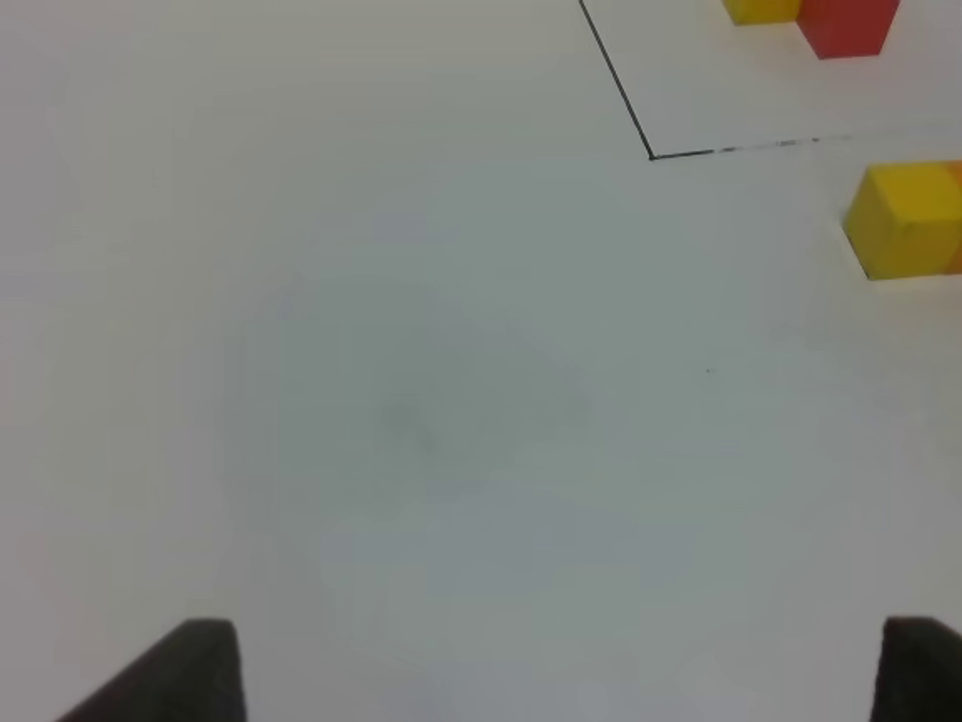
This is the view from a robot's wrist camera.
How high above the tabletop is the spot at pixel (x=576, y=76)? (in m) 0.000
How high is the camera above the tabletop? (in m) 0.355
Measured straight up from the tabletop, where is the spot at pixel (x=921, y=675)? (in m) 0.250
